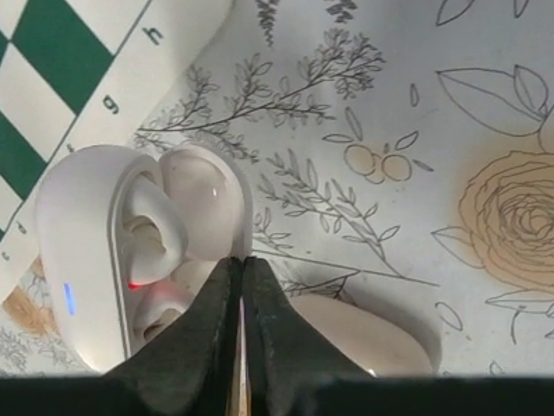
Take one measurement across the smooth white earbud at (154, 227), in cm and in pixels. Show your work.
True span ≈ 2.2 cm
Endpoints: (151, 182), (158, 280)
Span in pixels = sqrt((158 - 151)^2 + (280 - 182)^2) = 98 px
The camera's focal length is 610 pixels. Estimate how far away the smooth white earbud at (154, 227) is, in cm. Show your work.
Depth = focal length * true span / span in pixels = 610 * 2.2 / 98 = 13.7 cm
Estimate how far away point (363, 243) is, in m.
0.181
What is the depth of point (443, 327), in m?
0.181
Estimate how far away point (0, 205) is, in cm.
29.2
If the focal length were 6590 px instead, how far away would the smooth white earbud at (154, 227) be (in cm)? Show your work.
Depth = focal length * true span / span in pixels = 6590 * 2.2 / 98 = 147.9 cm
